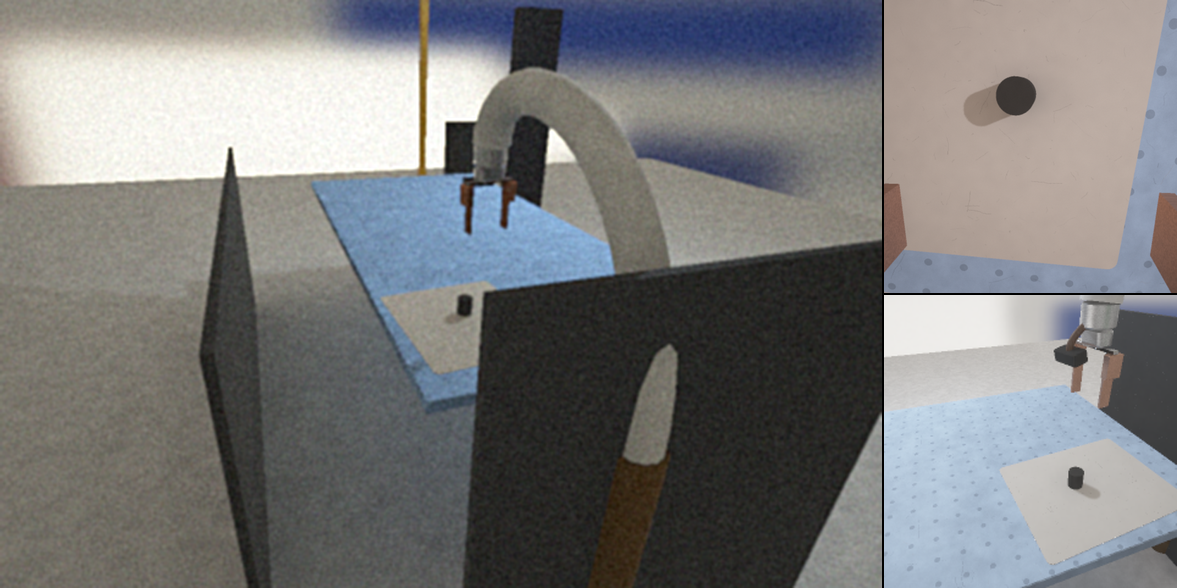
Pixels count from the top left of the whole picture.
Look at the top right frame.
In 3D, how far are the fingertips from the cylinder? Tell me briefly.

Something like 6.9 in.

